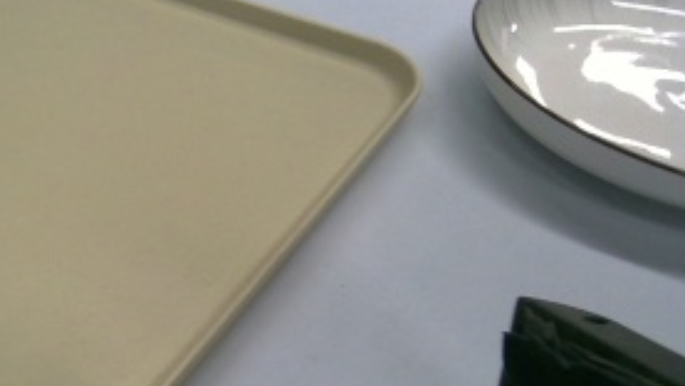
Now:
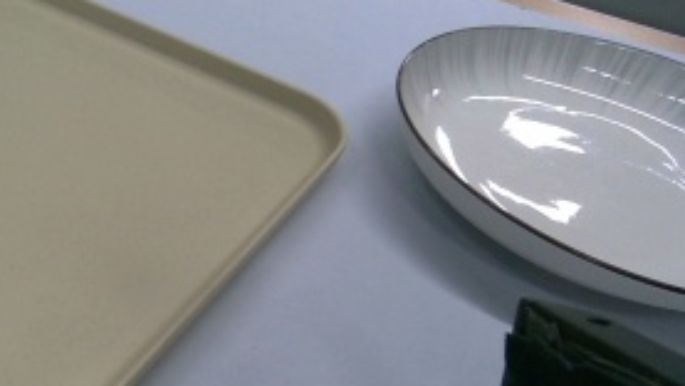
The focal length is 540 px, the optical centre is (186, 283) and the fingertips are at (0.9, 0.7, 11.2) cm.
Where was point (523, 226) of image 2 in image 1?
[620, 151]
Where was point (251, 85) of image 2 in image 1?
[319, 39]
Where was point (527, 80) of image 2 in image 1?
[616, 6]
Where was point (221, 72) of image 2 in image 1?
[288, 31]
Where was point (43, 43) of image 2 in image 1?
[114, 20]
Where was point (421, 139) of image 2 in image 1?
[503, 75]
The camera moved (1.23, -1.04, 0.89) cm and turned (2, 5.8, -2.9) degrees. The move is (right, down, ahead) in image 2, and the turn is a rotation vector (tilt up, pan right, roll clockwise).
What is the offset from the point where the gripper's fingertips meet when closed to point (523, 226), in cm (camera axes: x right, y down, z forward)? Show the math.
In image 1: (620, 151)
Lens distortion: small
With the camera's turn undone = (620, 151) rotated by (-2, -5.8, 2.9) degrees = (539, 198)
Disparity in y = 198 - 226 = -28 px
Pixels from centre = 198 - 283 = -85 px
Depth = (focal length * move down - pixels from centre * move ahead) / disparity = (540 * (-1.04) - (-85) * 0.89) / (-28) = (-561.6 - (-75.65)) / (-28) = -485.95 / (-28) = 17.4 cm
Right of the camera = (x - centre x) * depth / focal length = (523 - 186) * 17.4 / 540 = 10.9 cm
Down from the camera = (y - centre y) * depth / focal length = (226 - 283) * 17.4 / 540 = -1.8 cm
From the fingertips = (right, down, depth) - fingertips = (10.9, -1.8, 17.4) - (0.9, 0.7, 11.2) = (10.0, -2.5, 6.2) cm
Between the fingers? no
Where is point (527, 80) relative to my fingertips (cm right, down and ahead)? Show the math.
In image 1: (616, 6)
Lens distortion: small
With the camera's turn undone = (616, 6) rotated by (-2, -5.8, 2.9) degrees = (539, 67)
Disparity in y = 67 - 80 = -13 px
Pixels from centre = 67 - 283 = -216 px
Depth = (focal length * move down - pixels from centre * move ahead) / disparity = (540 * (-1.04) - (-216) * 0.89) / (-13) = (-561.6 - (-192.24)) / (-13) = -369.36 / (-13) = 28.4 cm
Right of the camera: about 18.1 cm
Down from the camera: about -10.9 cm
From the fingertips = (right, down, depth) - fingertips = (18.1, -10.9, 28.4) - (0.9, 0.7, 11.2) = (17.2, -11.6, 17.2) cm
Between the fingers? no
